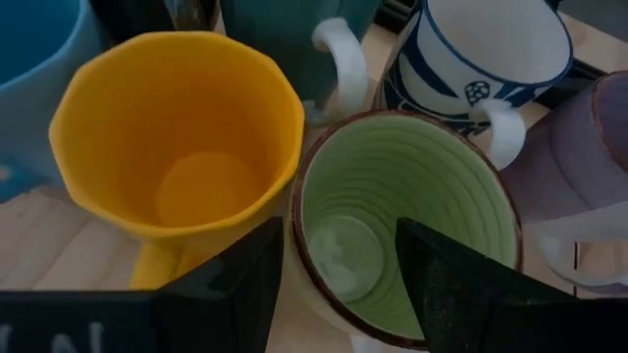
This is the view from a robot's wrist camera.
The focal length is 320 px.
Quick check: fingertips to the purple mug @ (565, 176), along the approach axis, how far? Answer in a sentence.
Along where the gripper points, the separation between its tips and the purple mug @ (565, 176) is 2.7 inches.
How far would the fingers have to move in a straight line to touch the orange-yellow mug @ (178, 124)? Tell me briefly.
The orange-yellow mug @ (178, 124) lies roughly 4.8 inches from the fingertips.
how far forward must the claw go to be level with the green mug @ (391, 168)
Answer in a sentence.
Moving straight along its axis, the tool tip reaches the level of the green mug @ (391, 168) after 2.1 inches.
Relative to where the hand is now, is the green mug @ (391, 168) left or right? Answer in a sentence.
To reach the green mug @ (391, 168), the hand has to go right.
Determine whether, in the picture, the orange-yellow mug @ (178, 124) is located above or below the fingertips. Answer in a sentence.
The orange-yellow mug @ (178, 124) appears above the fingertips in the picture.
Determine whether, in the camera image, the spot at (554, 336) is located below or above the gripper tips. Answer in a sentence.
The spot at (554, 336) appears below the gripper tips in the camera image.
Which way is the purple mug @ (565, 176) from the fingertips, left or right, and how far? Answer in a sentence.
The left-right offset of the purple mug @ (565, 176) with respect to the end effector is 5.1 inches to the right.
